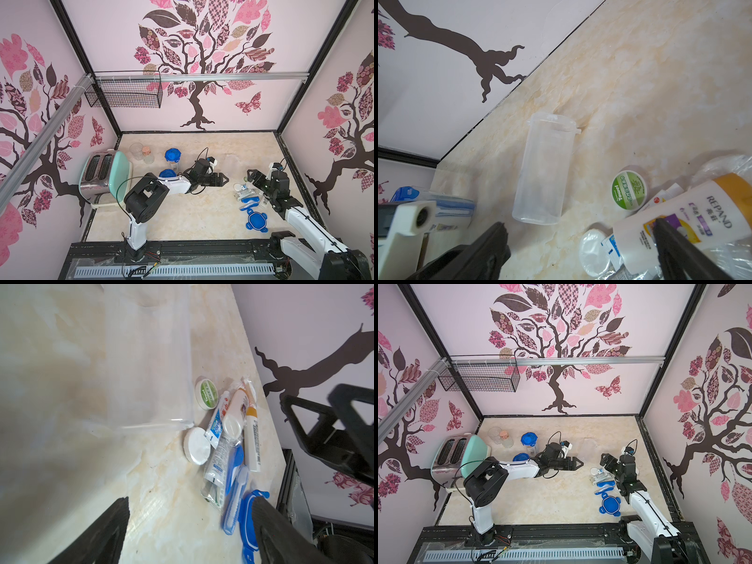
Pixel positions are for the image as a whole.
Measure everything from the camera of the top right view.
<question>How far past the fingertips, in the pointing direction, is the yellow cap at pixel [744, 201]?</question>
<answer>Roughly 3.5 cm.</answer>
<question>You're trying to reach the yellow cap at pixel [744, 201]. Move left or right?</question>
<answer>Right.</answer>
